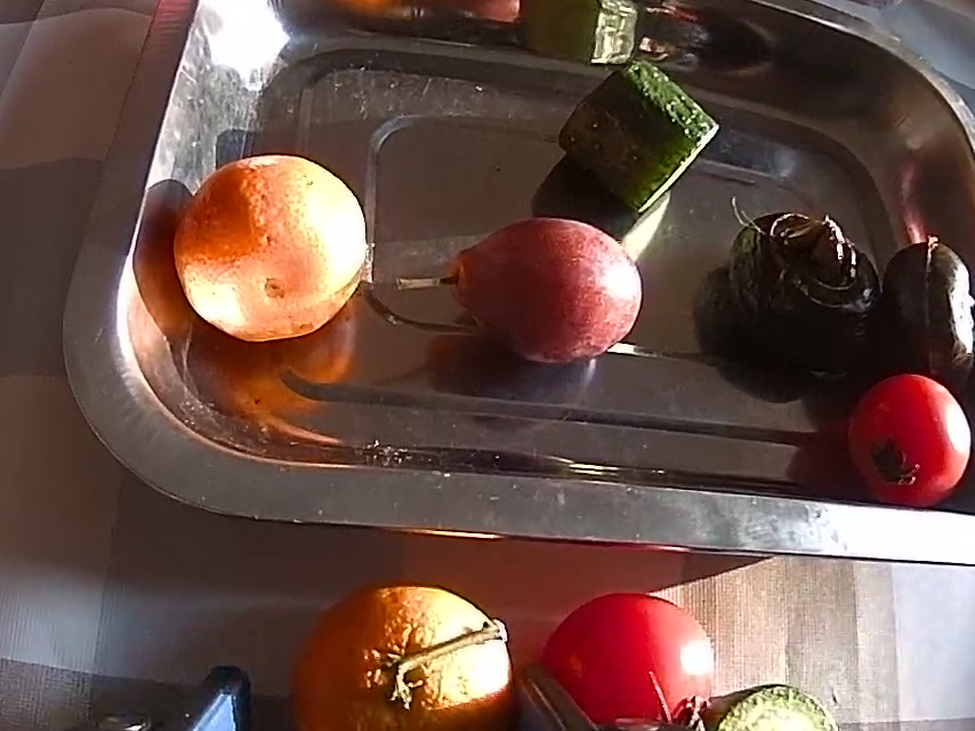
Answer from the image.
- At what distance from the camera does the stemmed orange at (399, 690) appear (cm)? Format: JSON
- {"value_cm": 14.1}
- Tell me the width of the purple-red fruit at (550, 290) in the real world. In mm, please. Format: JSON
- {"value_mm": 36}
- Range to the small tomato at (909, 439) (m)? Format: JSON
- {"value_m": 0.174}
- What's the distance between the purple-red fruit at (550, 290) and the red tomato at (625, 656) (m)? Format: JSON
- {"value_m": 0.076}
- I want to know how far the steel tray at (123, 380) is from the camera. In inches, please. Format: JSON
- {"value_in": 6.1}
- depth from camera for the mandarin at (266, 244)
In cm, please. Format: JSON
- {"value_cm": 16.4}
